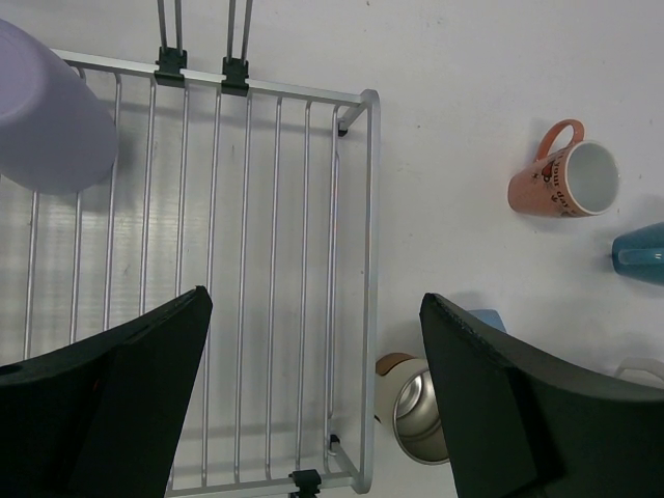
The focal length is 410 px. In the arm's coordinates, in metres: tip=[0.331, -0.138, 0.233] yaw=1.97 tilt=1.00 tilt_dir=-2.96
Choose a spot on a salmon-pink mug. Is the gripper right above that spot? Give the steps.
Salmon-pink mug: pixel (586, 171)
Going straight down, the gripper lands at: (245, 291)
Offset right in the image: about 0.318 m
Offset up in the image: about 0.119 m
Image right, in the arm's axes = (cos(yaw), sin(yaw)) = (cos(1.97), sin(1.97)) = (-0.389, 0.921)
Image up, in the arm's axes = (-sin(yaw), cos(yaw)) = (-0.921, -0.389)
Move = offset right * image right + offset up * image up = 0.318 * (-0.389, 0.921) + 0.119 * (-0.921, -0.389) = (-0.233, 0.247) m
New position = tip + move = (0.331, -0.138) + (-0.233, 0.247) = (0.098, 0.109) m
Length of the move = sqrt((-0.233)^2 + 0.247^2) = 0.340 m
Lined up (within 0.02 m)? 0.340 >= 0.02, so no
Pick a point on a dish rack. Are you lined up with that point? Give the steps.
Dish rack: pixel (282, 253)
Going straight down, the gripper lands at: (245, 291)
Offset right in the image: about 0.032 m
Offset up in the image: about 0.034 m
Image right, in the arm's axes = (cos(yaw), sin(yaw)) = (cos(1.97), sin(1.97)) = (-0.389, 0.921)
Image up, in the arm's axes = (-sin(yaw), cos(yaw)) = (-0.921, -0.389)
Move = offset right * image right + offset up * image up = 0.032 * (-0.389, 0.921) + 0.034 * (-0.921, -0.389) = (-0.044, 0.016) m
New position = tip + move = (0.331, -0.138) + (-0.044, 0.016) = (0.287, -0.122) m
Length of the move = sqrt((-0.044)^2 + 0.016^2) = 0.047 m
Lined up (within 0.02 m)? 0.047 >= 0.02, so no
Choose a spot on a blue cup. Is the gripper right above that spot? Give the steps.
Blue cup: pixel (637, 254)
Going straight down, the gripper lands at: (245, 291)
Offset right in the image: about 0.387 m
Offset up in the image: about 0.040 m
Image right, in the arm's axes = (cos(yaw), sin(yaw)) = (cos(1.97), sin(1.97)) = (-0.389, 0.921)
Image up, in the arm's axes = (-sin(yaw), cos(yaw)) = (-0.921, -0.389)
Move = offset right * image right + offset up * image up = 0.387 * (-0.389, 0.921) + 0.040 * (-0.921, -0.389) = (-0.187, 0.341) m
New position = tip + move = (0.331, -0.138) + (-0.187, 0.341) = (0.144, 0.203) m
Length of the move = sqrt((-0.187)^2 + 0.341^2) = 0.389 m
Lined up (within 0.02 m)? 0.389 >= 0.02, so no
